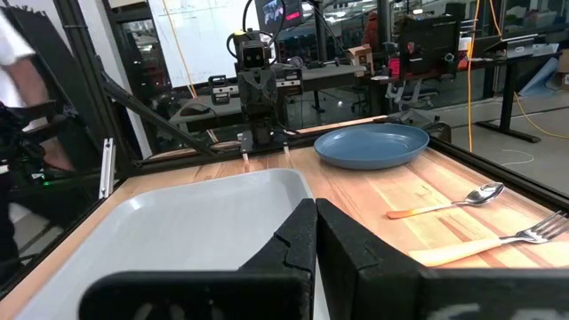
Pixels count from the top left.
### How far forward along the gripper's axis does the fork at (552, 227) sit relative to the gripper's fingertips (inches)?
About 8.1 in.

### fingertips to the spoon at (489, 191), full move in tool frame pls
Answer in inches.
Shift 10.9 in right, 5.2 in down and 10.9 in forward.

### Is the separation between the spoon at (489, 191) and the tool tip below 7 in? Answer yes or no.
No

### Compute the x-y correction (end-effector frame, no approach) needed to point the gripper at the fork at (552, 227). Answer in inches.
Jog 12.3 in right and 5.7 in down.

